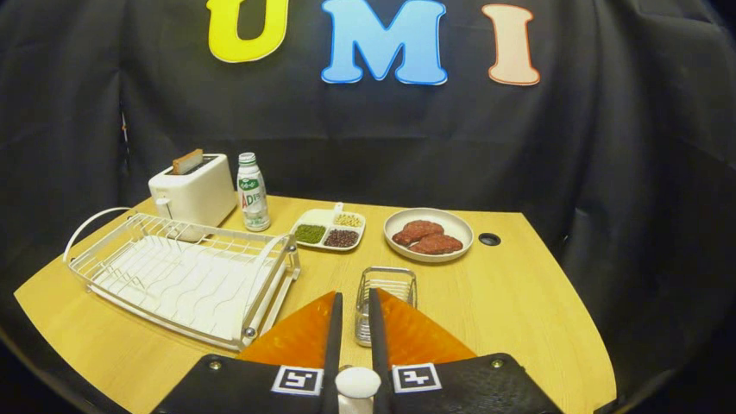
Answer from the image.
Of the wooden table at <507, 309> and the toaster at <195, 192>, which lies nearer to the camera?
The wooden table.
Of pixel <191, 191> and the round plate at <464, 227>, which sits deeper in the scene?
The round plate at <464, 227>.
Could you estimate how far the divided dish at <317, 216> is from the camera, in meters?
0.691 meters.
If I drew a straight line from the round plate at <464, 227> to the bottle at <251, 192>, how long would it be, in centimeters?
48.7 centimeters.
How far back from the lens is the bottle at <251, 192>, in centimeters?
57.5 centimeters.
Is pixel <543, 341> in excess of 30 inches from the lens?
No.
